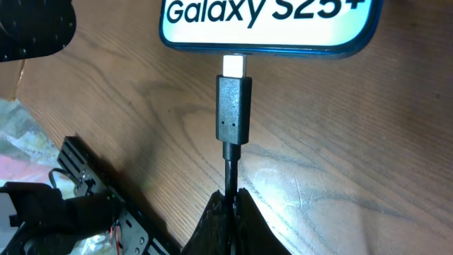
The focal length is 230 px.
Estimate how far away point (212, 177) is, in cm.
31.1
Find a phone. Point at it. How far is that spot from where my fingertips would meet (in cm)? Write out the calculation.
Where the fingertips would meet: at (223, 210), depth ≈ 9.5 cm
Phone: at (306, 28), depth ≈ 6.2 cm
Forward = object depth − fingertip depth = 6.2 − 9.5 = -3.3 cm
Right of the fingertips ≈ 2.2 cm
Down from the fingertips ≈ -6.1 cm
Straight-line distance = √(forward² + right² + down²) = √((-3.3)² + 2.2² + (-6.1)²) = 7.3 cm
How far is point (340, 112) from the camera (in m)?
0.239
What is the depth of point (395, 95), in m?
0.217
